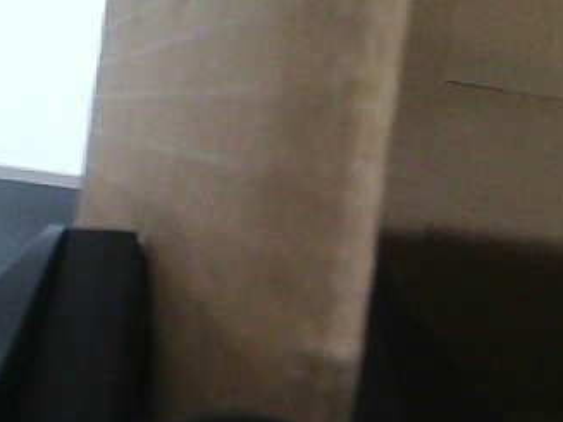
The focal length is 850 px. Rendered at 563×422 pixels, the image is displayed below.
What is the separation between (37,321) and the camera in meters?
0.089

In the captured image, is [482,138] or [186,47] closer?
[186,47]

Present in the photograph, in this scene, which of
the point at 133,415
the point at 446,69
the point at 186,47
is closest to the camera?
the point at 133,415

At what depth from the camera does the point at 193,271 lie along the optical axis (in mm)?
94

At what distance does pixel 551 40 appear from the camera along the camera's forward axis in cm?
36.7

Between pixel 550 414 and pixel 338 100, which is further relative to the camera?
pixel 550 414

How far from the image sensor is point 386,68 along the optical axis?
0.068 m

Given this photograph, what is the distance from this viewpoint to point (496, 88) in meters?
0.364

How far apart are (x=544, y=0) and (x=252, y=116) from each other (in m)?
0.309

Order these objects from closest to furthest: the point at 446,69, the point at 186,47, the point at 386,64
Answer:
the point at 386,64, the point at 186,47, the point at 446,69

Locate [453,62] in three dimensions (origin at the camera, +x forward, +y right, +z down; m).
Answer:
(0.359, 0.072, -0.062)

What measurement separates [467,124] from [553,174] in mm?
41

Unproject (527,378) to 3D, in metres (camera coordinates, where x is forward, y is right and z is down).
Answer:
(0.380, 0.101, 0.068)

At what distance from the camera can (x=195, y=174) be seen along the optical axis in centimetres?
9.9

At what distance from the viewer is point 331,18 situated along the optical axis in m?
0.072

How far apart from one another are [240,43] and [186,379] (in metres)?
0.036

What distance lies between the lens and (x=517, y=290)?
364 mm

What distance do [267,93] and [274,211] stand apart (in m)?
0.012

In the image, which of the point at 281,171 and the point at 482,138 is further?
the point at 482,138

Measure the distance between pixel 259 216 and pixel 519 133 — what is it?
30.5 cm

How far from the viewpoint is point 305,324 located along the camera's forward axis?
7.1 centimetres

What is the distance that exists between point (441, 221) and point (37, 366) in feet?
0.934

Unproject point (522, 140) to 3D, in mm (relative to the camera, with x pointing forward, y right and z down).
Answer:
(367, 100, -30)
